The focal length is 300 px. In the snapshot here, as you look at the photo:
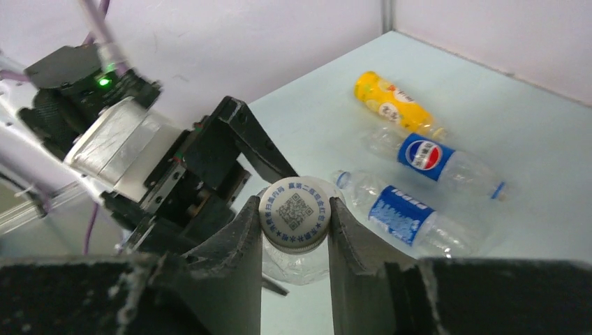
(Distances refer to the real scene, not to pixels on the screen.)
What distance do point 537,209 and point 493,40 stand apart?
401 mm

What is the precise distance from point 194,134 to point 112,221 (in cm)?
52.0

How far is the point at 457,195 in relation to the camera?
0.476m

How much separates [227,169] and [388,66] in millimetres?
642

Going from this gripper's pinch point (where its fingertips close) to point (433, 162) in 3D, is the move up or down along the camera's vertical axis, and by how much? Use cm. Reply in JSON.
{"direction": "up", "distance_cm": 2.7}

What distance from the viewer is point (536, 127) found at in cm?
53.1

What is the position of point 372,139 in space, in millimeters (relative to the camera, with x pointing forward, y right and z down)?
(569, 140, -54)

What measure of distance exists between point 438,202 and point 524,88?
342 mm

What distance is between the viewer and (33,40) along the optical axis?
53.8 centimetres

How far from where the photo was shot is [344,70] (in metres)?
0.786

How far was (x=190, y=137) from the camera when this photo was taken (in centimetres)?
21.2

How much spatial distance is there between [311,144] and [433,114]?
0.256 metres

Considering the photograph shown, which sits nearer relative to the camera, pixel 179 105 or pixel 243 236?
pixel 243 236

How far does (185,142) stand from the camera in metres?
0.213

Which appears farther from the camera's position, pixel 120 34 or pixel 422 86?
pixel 422 86

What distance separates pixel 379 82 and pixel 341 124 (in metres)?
0.115

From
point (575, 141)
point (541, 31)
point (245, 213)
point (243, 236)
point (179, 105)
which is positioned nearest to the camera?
point (243, 236)

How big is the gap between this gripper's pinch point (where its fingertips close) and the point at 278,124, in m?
0.563

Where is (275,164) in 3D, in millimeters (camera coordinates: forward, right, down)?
(241, -19, -3)

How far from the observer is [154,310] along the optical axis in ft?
0.133

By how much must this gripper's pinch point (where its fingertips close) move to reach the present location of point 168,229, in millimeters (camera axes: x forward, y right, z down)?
(48, -85, 23)

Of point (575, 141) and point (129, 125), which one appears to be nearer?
point (129, 125)

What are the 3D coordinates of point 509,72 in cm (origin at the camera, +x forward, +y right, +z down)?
(64.8, 46.0, -20.7)

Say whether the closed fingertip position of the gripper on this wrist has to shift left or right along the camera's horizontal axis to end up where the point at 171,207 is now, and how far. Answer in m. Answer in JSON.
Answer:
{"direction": "left", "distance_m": 0.091}

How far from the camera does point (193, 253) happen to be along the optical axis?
8.3 cm

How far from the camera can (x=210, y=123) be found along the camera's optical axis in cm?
21.5

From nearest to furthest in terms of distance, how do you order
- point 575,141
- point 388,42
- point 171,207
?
point 171,207
point 575,141
point 388,42
